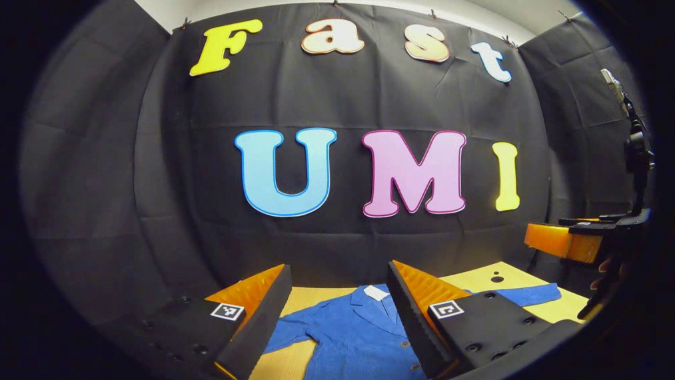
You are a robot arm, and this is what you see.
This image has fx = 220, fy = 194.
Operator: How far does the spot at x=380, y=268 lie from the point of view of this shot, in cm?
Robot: The spot at x=380, y=268 sits about 69.9 centimeters away.
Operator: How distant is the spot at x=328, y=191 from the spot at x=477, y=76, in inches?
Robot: Just about 30.9 inches.
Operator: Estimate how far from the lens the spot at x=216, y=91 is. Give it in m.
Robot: I'd say 0.586 meters.
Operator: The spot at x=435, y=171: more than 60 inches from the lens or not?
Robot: No
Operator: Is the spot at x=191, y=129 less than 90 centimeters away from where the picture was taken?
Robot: Yes
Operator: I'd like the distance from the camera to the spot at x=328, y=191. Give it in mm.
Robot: Close to 648 millimeters.
